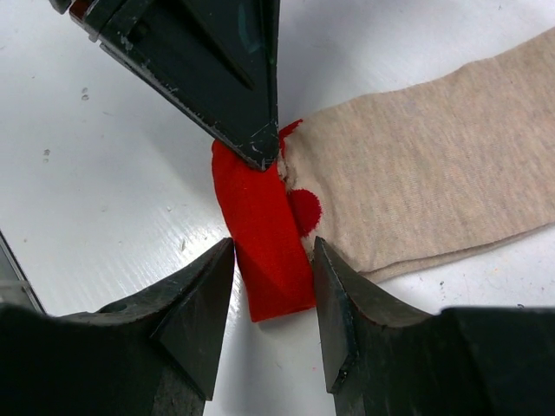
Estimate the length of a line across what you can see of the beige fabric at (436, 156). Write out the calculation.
True span ~ 8.3 cm
Endpoints: (412, 87), (470, 254)
Apparent span = sqrt((470 - 412)**2 + (254 - 87)**2) = 177 px
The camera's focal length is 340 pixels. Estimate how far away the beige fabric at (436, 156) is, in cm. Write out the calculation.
Depth = focal length * true span / apparent span = 340 * 8.3 / 177 = 15.9 cm
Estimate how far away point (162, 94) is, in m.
0.12
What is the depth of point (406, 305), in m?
0.08
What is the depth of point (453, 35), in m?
0.17
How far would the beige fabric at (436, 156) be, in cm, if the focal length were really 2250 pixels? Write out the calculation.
Depth = focal length * true span / apparent span = 2250 * 8.3 / 177 = 105.5 cm
